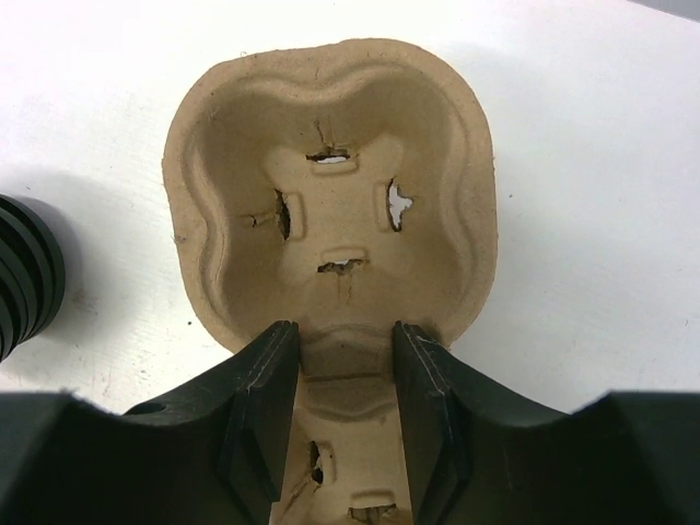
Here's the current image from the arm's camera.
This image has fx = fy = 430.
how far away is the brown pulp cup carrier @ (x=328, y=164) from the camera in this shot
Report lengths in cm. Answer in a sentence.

The brown pulp cup carrier @ (x=328, y=164) sits 16.0 centimeters from the camera.

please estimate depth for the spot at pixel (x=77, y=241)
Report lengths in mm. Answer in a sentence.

From the viewpoint of this photo, the spot at pixel (x=77, y=241) is 254 millimeters away.

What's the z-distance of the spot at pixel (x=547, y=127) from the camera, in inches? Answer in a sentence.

From where the picture was taken, the spot at pixel (x=547, y=127) is about 9.0 inches away.

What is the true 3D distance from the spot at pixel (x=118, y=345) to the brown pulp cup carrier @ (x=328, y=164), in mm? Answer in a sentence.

Going straight from the spot at pixel (x=118, y=345) to the brown pulp cup carrier @ (x=328, y=164) covers 183 millimeters.

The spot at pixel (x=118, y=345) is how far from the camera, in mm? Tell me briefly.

The spot at pixel (x=118, y=345) sits 256 millimeters from the camera.

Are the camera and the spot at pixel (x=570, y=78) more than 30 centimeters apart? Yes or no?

No

